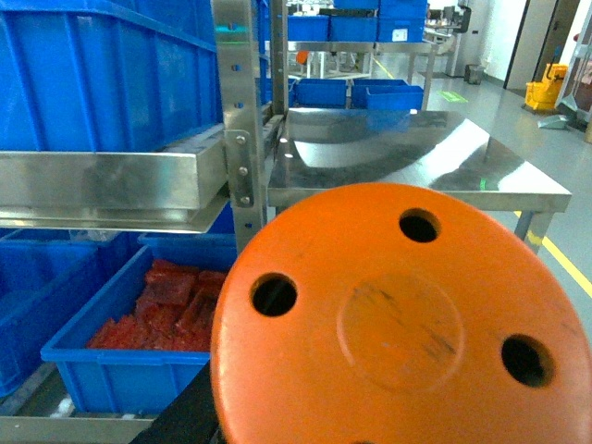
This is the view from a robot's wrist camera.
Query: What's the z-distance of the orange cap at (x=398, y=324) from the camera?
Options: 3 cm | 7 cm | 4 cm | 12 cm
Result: 7 cm
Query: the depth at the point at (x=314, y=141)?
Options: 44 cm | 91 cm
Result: 91 cm
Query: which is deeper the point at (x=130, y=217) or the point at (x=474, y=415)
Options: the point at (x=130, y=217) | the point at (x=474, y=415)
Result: the point at (x=130, y=217)
